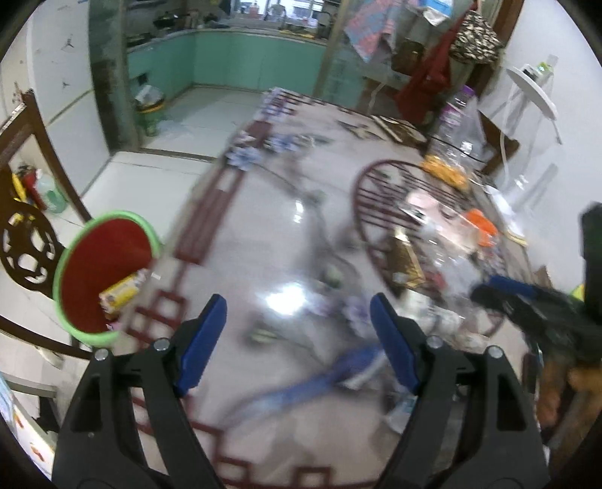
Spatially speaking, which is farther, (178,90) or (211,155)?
(178,90)

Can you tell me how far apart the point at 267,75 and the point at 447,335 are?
105.63 inches

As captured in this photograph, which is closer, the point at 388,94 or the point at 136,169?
the point at 388,94

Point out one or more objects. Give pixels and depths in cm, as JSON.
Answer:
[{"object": "green-rimmed red bin", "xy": [105, 274], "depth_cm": 37.2}, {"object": "yellow packet", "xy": [120, 293], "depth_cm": 39.5}, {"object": "trash", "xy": [444, 240], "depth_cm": 36.1}]

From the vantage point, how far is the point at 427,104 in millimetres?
875

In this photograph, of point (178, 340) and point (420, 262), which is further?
point (420, 262)

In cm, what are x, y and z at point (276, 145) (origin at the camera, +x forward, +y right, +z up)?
(42.2, -4.5, 17.5)

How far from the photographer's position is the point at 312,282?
0.904 ft

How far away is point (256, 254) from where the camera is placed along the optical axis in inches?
11.05

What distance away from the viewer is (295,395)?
0.641 ft

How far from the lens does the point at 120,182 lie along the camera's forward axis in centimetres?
117.1

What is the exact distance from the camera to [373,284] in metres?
0.292

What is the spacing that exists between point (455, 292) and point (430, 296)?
44mm

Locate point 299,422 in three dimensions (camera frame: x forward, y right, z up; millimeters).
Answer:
(178, -1, -188)

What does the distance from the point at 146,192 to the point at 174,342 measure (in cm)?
145.4

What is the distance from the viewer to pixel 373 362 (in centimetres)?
23.1

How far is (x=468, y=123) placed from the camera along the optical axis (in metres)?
0.448

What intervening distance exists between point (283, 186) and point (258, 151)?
98 mm
